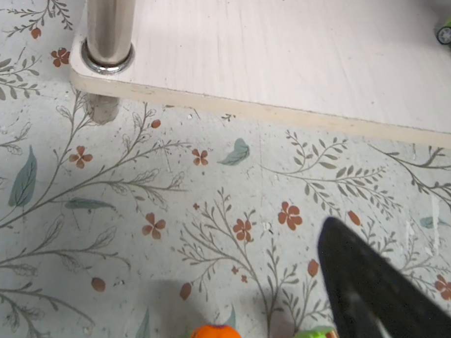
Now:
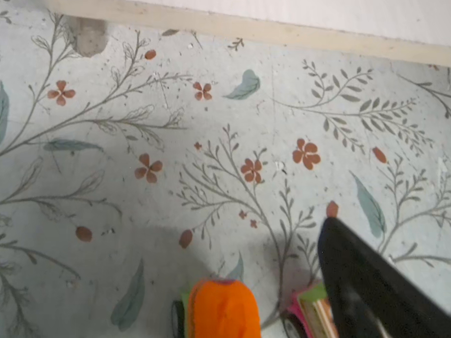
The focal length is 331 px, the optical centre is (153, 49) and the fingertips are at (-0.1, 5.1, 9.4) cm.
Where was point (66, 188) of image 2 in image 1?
[84, 242]
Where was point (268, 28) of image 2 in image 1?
[251, 108]
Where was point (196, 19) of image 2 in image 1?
[194, 100]
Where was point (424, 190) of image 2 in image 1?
[394, 251]
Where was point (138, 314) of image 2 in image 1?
out of view
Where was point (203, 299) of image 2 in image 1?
out of view
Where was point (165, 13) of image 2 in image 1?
[169, 94]
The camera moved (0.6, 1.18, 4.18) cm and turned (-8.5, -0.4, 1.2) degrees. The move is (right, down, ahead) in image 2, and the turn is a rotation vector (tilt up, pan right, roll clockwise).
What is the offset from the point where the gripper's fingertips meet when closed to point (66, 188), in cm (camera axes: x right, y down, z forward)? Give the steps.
In image 1: (84, 242)
Lens distortion: small
With the camera's turn undone = (84, 242) rotated by (8.5, 0.4, -1.2) degrees = (94, 182)
Disparity in x = 94 - 66 = 28 px
Pixels from centre = 94 - 153 = -59 px
Depth = (focal length * move right - pixels from centre * move ahead) / disparity = (331 * 0.6 - (-59) * 4.18) / 28 = (198.6 - (-246.62)) / 28 = 445.22 / 28 = 15.9 cm
Right of the camera ~ -4.2 cm
Down from the camera ~ 6.2 cm
From the fingertips = (right, down, depth) - fingertips = (-4.2, 6.2, 15.9) - (-0.1, 5.1, 9.4) = (-4.1, 1.1, 6.5) cm
Between the fingers? no
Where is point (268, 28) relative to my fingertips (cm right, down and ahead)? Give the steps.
In image 1: (251, 108)
Lens distortion: small, but non-square pixels can throw off triangulation
Depth ~ 15.5 cm
Right of the camera = (x - centre x) * depth / focal length = (268 - 153) * 15.5 / 331 = 5.4 cm
Down from the camera = (y - centre y) * depth / focal length = (28 - 49) * 15.5 / 331 = -1.0 cm
From the fingertips = (right, down, depth) - fingertips = (5.4, -1.0, 15.5) - (-0.1, 5.1, 9.4) = (5.5, -6.1, 6.1) cm
Between the fingers? no
